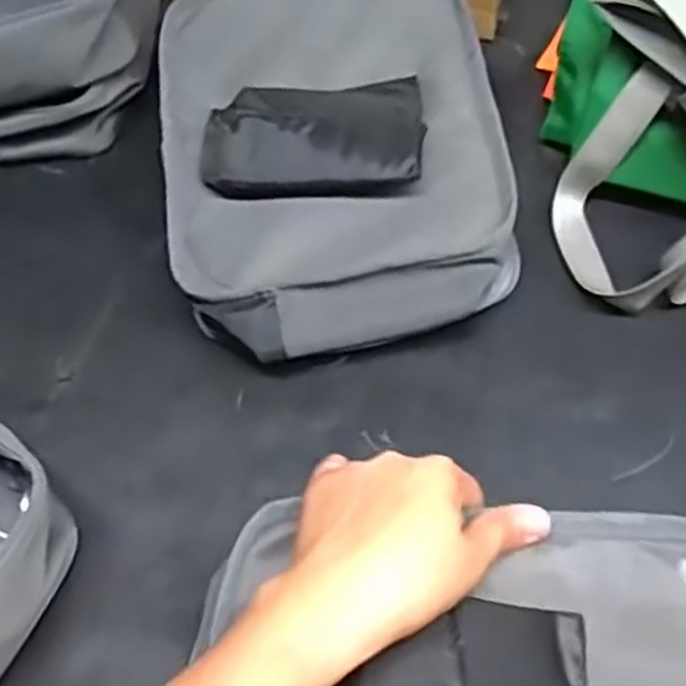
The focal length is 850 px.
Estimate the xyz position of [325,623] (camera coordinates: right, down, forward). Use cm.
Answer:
(-0.7, 10.6, 32.7)

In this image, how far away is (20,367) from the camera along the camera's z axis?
55.8cm

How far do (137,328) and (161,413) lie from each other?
2.68 inches

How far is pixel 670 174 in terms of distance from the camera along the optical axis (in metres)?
0.55

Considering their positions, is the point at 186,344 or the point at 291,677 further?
the point at 186,344

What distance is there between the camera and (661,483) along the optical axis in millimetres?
481

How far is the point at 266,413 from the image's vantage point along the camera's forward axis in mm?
531

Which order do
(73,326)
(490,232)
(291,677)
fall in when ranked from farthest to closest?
1. (73,326)
2. (490,232)
3. (291,677)

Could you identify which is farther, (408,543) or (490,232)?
(490,232)

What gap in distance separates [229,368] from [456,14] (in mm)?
293

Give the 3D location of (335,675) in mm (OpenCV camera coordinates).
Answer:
(-3, 126, 326)

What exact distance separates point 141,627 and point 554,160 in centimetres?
42.4

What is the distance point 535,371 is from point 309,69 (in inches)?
10.66

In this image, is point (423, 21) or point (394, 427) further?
point (423, 21)

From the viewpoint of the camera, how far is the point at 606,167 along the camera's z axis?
0.56 m

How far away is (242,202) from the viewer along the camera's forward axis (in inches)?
22.37

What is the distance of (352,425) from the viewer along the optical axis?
0.52 meters

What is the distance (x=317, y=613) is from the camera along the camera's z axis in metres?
0.33

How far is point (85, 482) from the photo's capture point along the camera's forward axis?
0.51 metres

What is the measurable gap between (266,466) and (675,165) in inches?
12.75

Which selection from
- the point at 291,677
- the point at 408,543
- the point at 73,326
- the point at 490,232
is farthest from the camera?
the point at 73,326

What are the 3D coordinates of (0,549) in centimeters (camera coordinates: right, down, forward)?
(-15.9, 9.6, 40.3)

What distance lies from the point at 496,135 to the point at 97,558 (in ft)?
1.16
